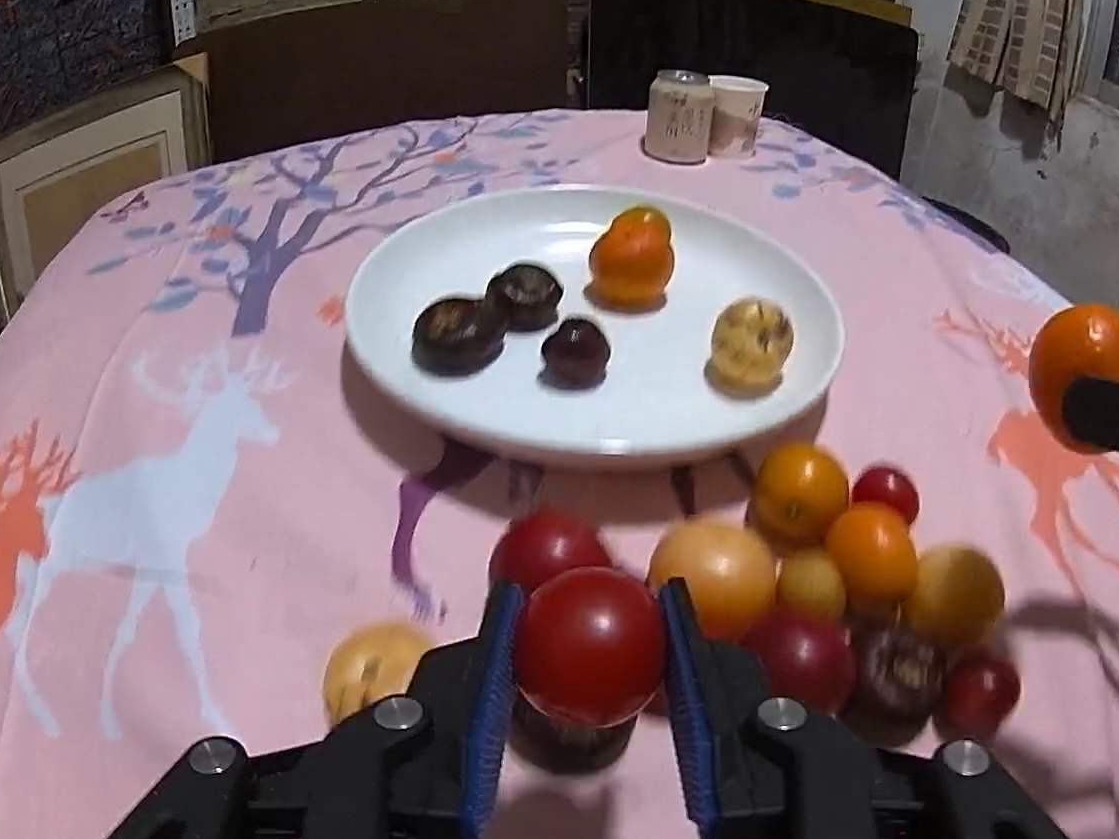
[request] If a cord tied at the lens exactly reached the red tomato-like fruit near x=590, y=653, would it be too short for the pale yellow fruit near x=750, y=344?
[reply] Yes.
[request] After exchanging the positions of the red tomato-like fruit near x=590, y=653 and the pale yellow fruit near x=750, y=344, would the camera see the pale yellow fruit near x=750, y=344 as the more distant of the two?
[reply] No.
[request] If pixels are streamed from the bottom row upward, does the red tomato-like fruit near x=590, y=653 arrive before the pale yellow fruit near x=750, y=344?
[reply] Yes.
